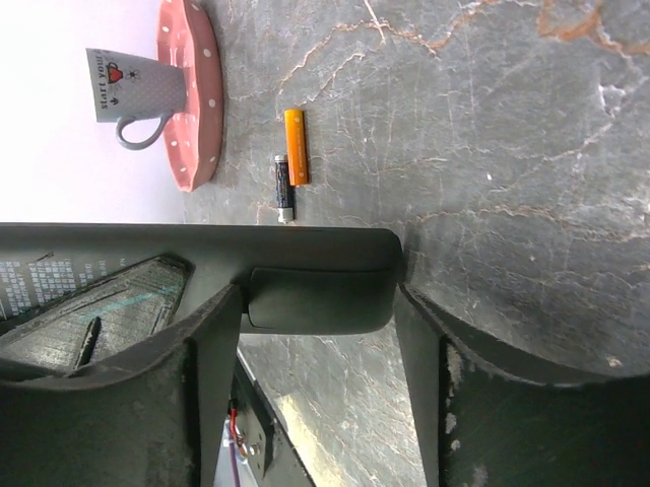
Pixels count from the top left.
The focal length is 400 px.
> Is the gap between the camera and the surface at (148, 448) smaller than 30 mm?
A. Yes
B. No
B.
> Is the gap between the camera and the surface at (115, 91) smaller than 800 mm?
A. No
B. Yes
B.
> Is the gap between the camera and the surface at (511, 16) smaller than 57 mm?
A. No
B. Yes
A.
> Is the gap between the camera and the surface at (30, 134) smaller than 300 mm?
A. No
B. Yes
A.
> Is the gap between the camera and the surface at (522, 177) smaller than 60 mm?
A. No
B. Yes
A.
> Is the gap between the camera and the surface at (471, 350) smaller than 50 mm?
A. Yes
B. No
B.
